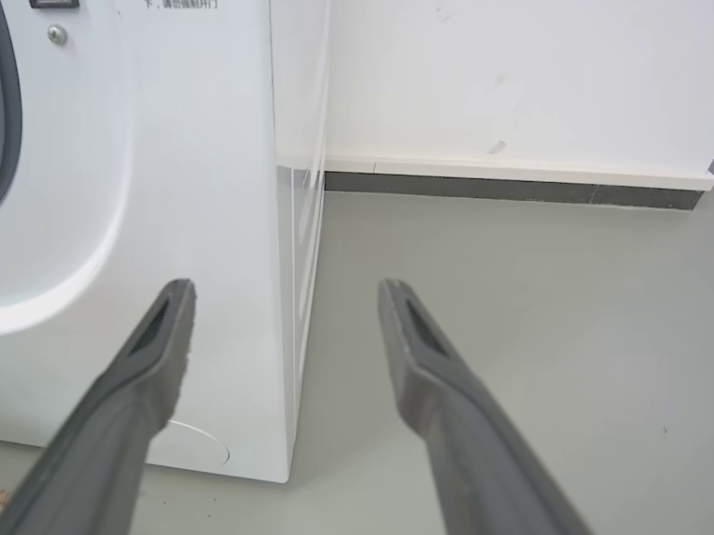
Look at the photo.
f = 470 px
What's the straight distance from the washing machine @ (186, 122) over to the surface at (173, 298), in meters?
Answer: 0.134 meters
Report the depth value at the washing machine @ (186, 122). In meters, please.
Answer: 0.201 meters
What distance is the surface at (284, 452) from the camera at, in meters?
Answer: 0.424 meters
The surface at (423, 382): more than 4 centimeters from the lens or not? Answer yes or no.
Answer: yes
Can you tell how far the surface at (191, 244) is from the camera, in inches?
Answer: 9.8 inches
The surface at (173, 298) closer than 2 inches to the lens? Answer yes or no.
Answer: no
